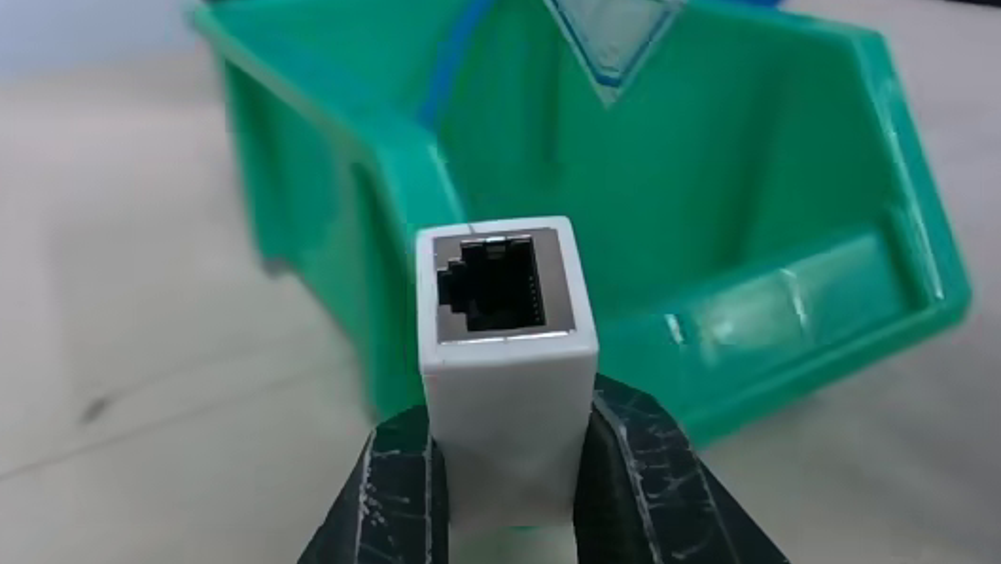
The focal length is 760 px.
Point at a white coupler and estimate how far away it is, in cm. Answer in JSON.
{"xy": [504, 360], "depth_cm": 7.6}
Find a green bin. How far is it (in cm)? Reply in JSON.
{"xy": [742, 167], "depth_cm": 18.5}
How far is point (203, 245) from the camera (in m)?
0.266
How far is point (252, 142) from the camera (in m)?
0.217
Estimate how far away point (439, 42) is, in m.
0.238
